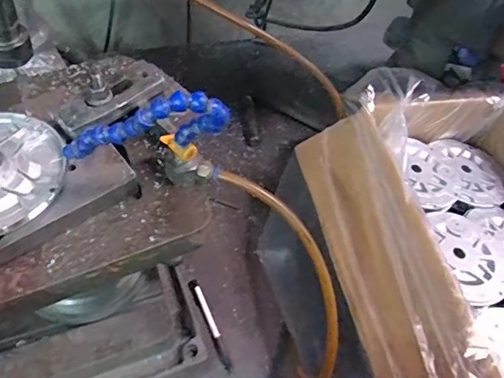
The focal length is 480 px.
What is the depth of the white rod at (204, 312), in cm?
72.3
